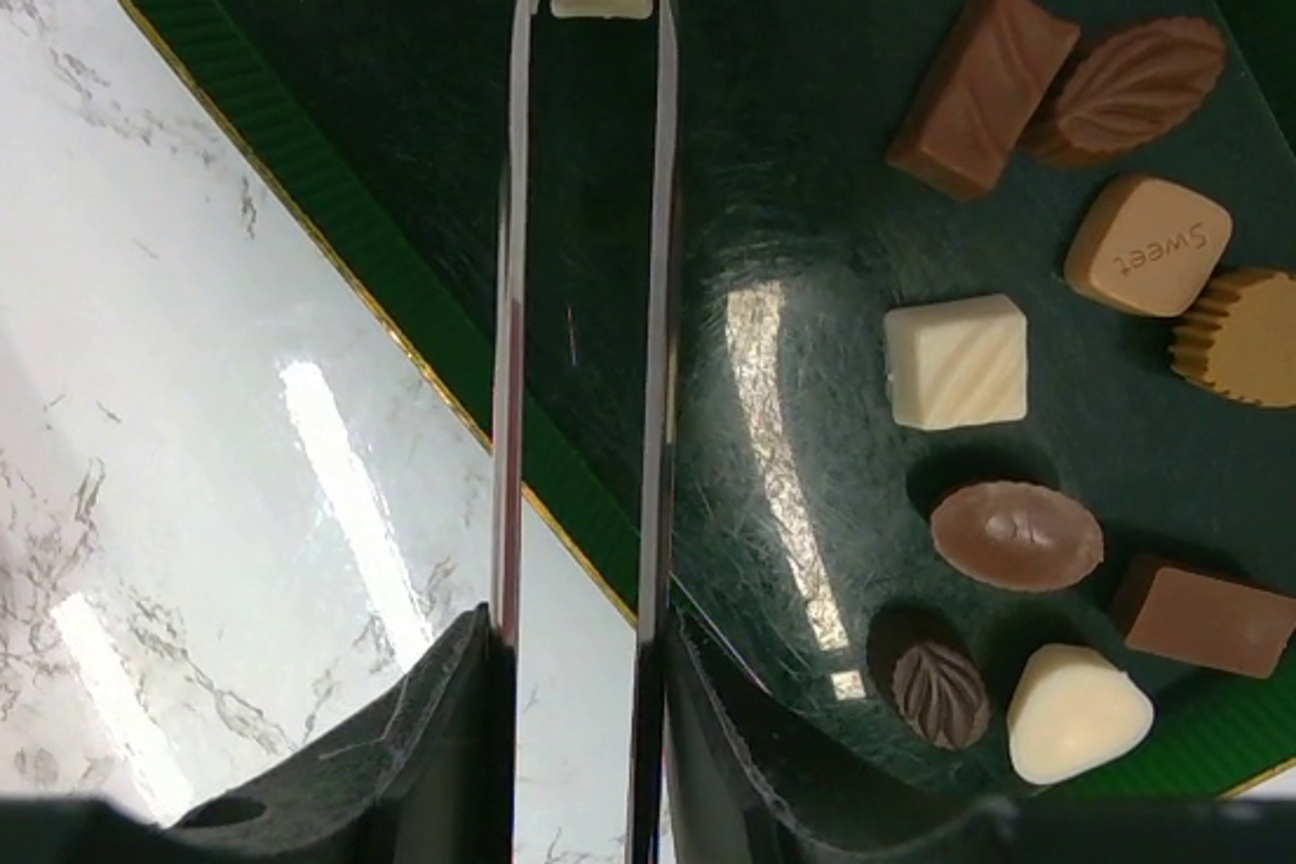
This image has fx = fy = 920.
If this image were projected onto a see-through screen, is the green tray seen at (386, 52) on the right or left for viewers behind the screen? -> right
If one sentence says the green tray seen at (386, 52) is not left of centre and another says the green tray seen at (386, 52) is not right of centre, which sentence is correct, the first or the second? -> the second
